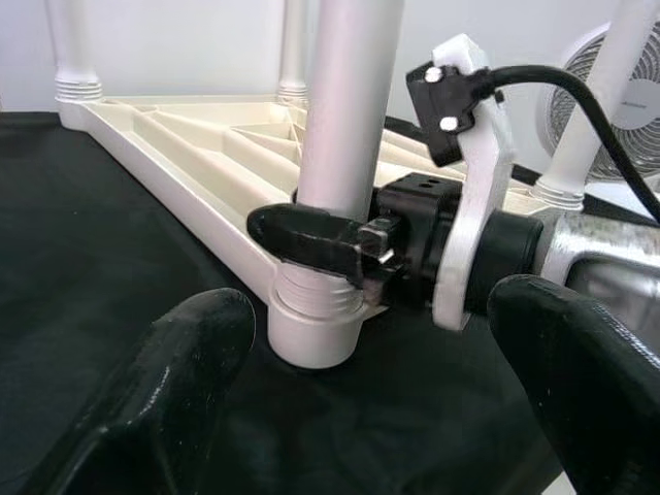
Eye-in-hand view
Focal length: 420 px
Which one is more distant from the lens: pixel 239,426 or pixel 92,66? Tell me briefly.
Comparing pixel 92,66 and pixel 239,426, the more distant object is pixel 92,66.
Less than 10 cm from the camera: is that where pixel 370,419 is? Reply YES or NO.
NO
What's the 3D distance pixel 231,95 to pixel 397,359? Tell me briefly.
Straight-line distance, pixel 231,95 to pixel 397,359: 48.7 cm.
